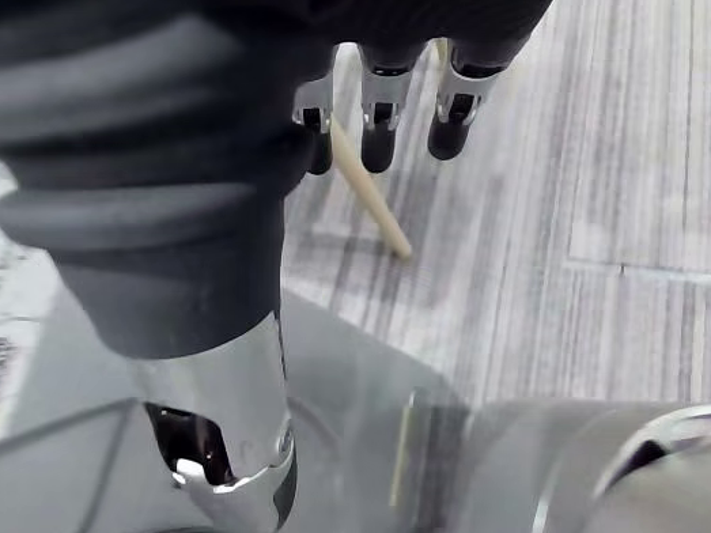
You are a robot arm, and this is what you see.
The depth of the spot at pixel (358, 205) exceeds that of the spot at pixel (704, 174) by six inches.
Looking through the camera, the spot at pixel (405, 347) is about twenty-three inches away.
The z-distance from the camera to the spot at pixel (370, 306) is twenty-four inches.
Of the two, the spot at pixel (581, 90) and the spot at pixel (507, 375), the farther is the spot at pixel (581, 90).
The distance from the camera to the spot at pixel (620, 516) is seven inches.
